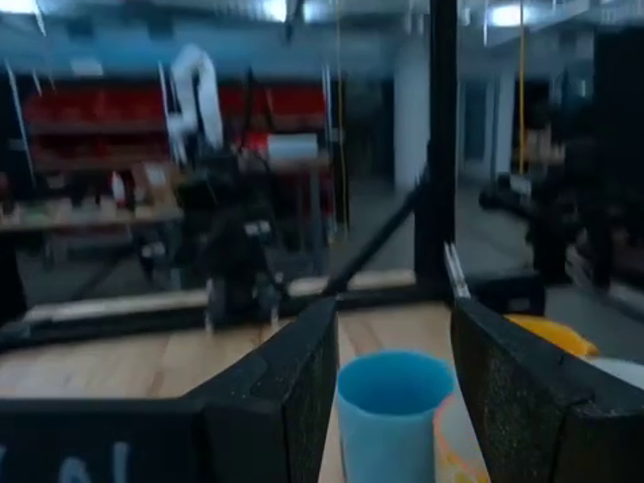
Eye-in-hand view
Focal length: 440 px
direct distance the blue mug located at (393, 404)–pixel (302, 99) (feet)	13.7
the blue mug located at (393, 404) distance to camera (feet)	1.1
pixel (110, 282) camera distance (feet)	12.6
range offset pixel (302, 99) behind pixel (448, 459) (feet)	13.1
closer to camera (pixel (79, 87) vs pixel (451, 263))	pixel (451, 263)
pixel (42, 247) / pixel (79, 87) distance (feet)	4.8
